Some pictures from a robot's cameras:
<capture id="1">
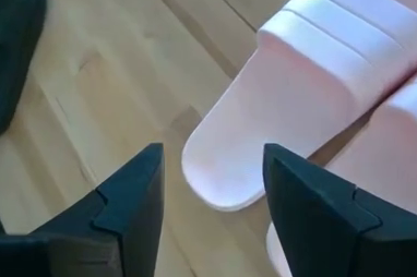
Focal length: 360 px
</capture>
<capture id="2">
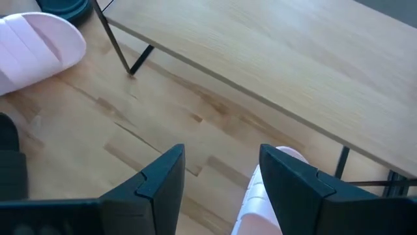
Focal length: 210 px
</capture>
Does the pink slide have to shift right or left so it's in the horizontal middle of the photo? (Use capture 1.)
left

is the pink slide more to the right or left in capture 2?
left

